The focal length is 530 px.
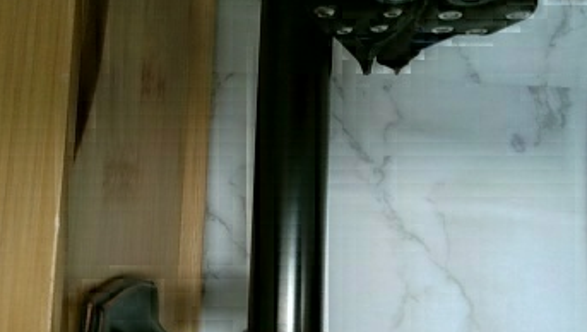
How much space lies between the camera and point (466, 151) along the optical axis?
0.206 metres

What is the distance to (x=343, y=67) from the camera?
21.4cm

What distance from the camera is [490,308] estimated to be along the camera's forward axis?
206 millimetres

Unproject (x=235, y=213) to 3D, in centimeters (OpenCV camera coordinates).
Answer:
(-2.3, 1.9, 20.8)

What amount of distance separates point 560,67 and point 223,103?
5.18 inches

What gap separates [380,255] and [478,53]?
87mm

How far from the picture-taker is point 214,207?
207 millimetres

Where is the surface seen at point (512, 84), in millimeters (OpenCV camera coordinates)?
(84, -31, 206)

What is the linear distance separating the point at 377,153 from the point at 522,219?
6.0 cm

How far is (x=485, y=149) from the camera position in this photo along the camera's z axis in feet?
0.675

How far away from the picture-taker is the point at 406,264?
20.9 cm

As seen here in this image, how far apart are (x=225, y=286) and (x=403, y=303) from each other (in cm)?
7.0

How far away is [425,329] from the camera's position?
0.679 ft

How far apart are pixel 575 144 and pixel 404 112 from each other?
0.066m

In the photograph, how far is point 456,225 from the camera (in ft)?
0.681

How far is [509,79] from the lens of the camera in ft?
0.677

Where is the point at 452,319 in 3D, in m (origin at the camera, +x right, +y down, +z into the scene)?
(0.061, 0.059, 0.206)
